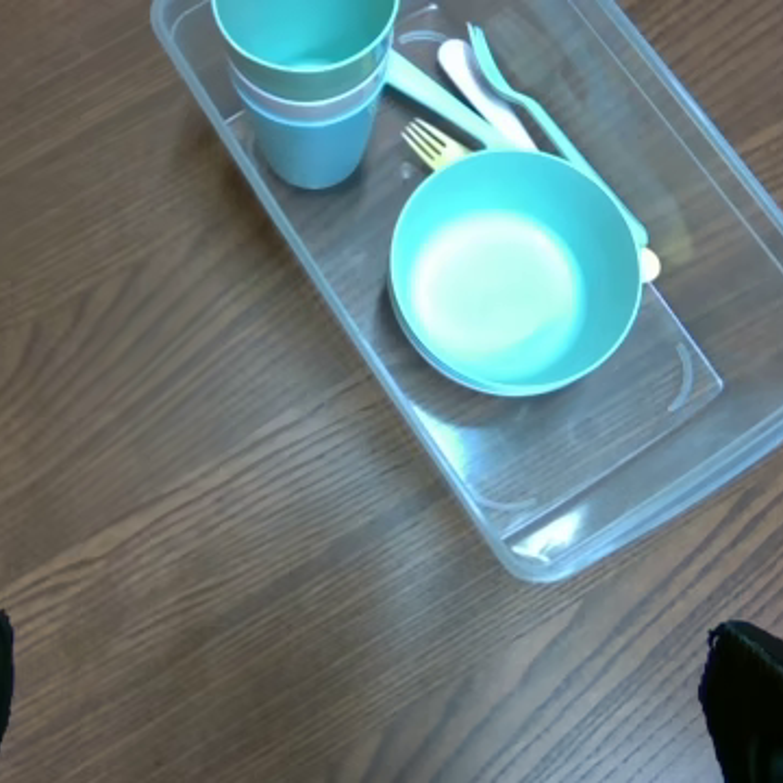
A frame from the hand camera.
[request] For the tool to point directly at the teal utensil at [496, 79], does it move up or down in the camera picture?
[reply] Up, in the image.
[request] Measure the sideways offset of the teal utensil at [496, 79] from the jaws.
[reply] Close to 7.8 centimeters to the right.
